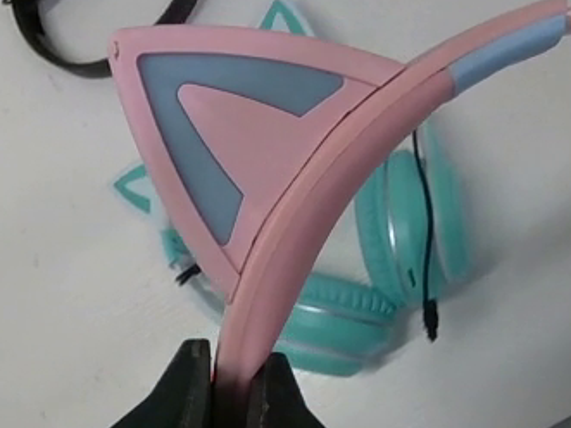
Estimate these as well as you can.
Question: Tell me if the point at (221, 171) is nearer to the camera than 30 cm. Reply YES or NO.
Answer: YES

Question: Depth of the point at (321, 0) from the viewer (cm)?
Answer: 46.4 cm

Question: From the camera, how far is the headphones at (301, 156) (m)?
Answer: 0.124 m

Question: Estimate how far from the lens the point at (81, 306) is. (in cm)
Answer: 47.3 cm

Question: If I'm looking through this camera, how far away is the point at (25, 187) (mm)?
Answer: 500 mm

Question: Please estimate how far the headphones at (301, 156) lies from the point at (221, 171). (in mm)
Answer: 15 mm

